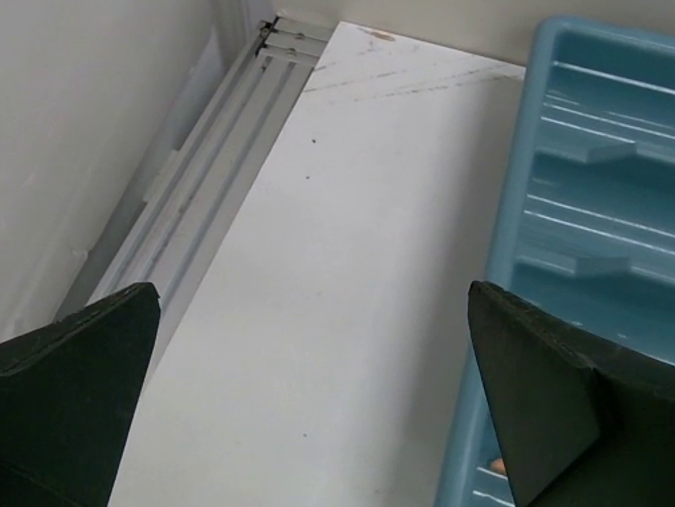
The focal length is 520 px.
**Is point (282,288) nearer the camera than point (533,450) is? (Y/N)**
N

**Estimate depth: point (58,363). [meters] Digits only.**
0.096

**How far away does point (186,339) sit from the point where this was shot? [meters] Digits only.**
0.441

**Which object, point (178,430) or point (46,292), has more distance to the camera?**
point (46,292)

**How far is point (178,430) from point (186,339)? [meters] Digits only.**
0.073

